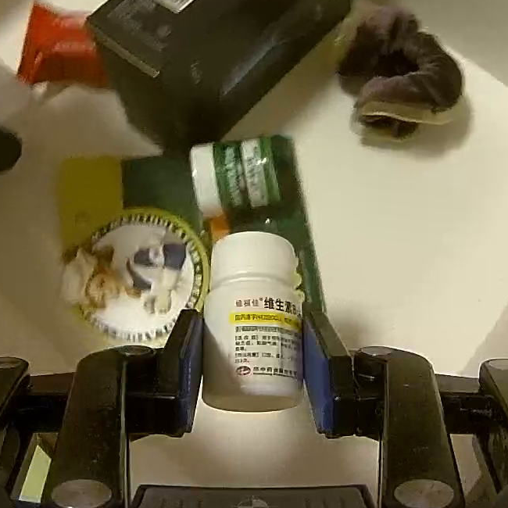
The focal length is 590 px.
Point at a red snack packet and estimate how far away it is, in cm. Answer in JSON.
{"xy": [59, 52], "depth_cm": 27.6}
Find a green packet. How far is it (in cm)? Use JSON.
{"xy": [142, 225], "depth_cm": 25.6}
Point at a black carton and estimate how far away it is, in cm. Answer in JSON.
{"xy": [194, 41], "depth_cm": 20.3}
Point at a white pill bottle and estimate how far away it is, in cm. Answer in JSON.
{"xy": [251, 370], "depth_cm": 12.3}
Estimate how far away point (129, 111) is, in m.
0.261
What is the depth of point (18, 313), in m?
0.241
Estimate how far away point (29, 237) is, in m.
0.257
